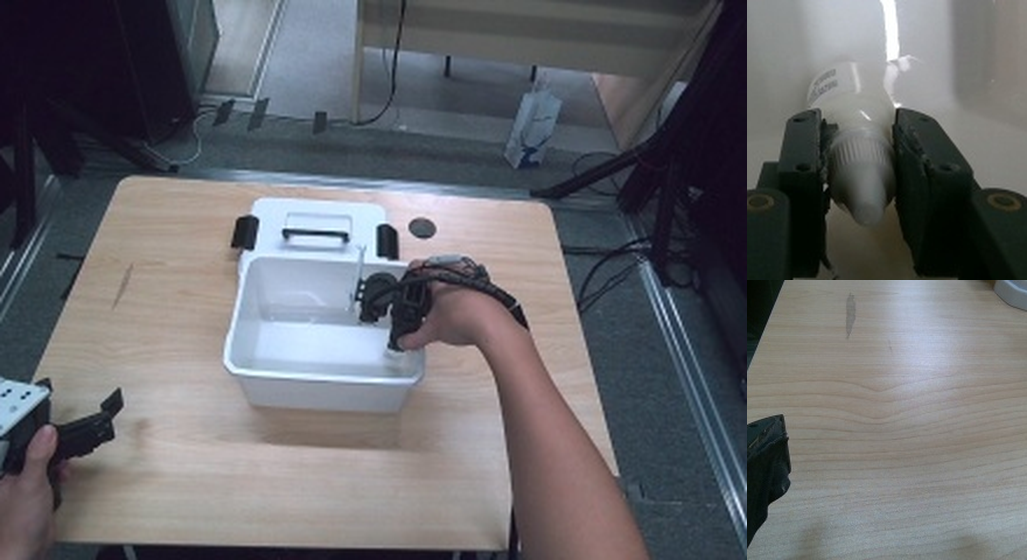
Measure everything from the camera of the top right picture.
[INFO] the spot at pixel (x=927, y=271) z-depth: 3in
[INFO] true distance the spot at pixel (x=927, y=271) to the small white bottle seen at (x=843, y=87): 3in
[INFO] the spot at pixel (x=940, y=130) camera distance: 4in
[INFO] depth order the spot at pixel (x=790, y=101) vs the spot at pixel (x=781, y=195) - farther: the spot at pixel (x=790, y=101)
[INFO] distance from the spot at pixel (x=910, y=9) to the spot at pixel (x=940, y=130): 3in
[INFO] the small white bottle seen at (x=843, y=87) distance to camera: 5in
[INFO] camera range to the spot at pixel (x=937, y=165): 3in
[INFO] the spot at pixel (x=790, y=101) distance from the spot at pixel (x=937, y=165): 4in
